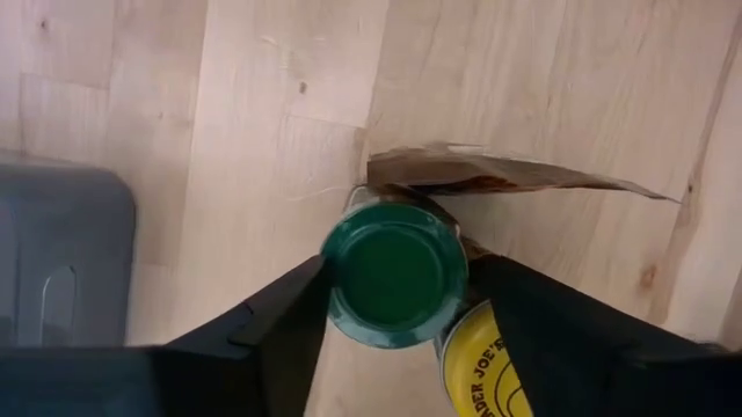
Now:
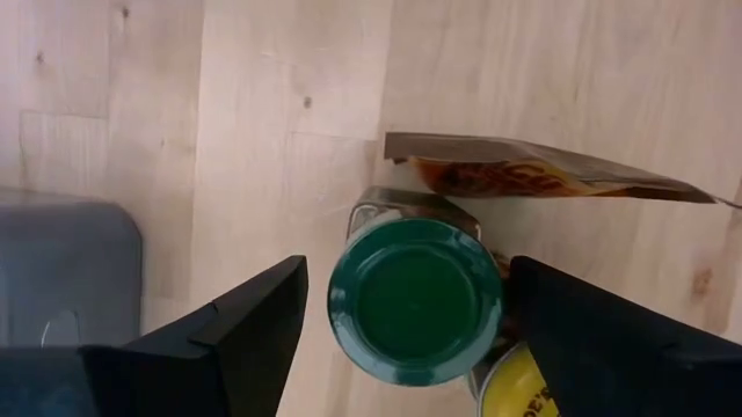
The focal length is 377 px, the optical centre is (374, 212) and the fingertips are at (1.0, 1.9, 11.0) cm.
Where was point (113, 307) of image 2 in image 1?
[106, 269]
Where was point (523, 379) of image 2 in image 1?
[480, 332]
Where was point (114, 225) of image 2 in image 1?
[113, 193]
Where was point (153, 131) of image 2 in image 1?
[152, 104]
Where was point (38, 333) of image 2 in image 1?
[40, 286]
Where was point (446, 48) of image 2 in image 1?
[436, 45]
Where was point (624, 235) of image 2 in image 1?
[584, 230]
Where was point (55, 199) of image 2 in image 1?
[55, 164]
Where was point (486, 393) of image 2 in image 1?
[449, 345]
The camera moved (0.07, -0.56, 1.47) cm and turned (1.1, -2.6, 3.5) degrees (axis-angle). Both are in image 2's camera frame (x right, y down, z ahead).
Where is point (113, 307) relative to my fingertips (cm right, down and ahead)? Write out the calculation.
Same point in image 1: (106, 269)
Lens distortion: small
Corrected for the turn = (106, 269) rotated by (-1.1, 2.6, -3.5) degrees = (134, 290)
Shift in x = 134 − 113 = 21 px
Pixels from centre = 134 − 374 = -240 px
Depth = (focal length × move right − pixels from centre × move ahead) ÷ shift = (377 × 0.07 − (-240) × 1.47) ÷ 21 = (26.39 − (-352.8)) ÷ 21 = 379.19 ÷ 21 = 18.1 cm
Right of the camera ≈ -12.7 cm
Down from the camera ≈ 4.6 cm
Offset = (right, down, depth) − fingertips = (-12.7, 4.6, 18.1) − (1.0, 1.9, 11.0) = (-13.7, 2.7, 7.1) cm
Would the fingertips close on that exact spot? no
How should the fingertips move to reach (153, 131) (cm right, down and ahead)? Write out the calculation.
Same point in image 1: (152, 104)
Lens distortion: small
Corrected for the turn = (152, 104) rotated by (-1.1, 2.6, -3.5) degrees = (170, 127)
Shift in x = 170 − 153 = 17 px
Pixels from centre = 170 − 374 = -204 px
Depth = (focal length × move right − pixels from centre × move ahead) ÷ shift = (377 × 0.07 − (-204) × 1.47) ÷ 17 = (26.39 − (-299.88)) ÷ 17 = 326.27 ÷ 17 = 19.2 cm
Right of the camera ≈ -11.4 cm
Down from the camera ≈ -4.2 cm
Offset = (right, down, depth) − fingertips = (-11.4, -4.2, 19.2) − (1.0, 1.9, 11.0) = (-12.4, -6.1, 8.2) cm
Would the fingertips close on that exact spot? no
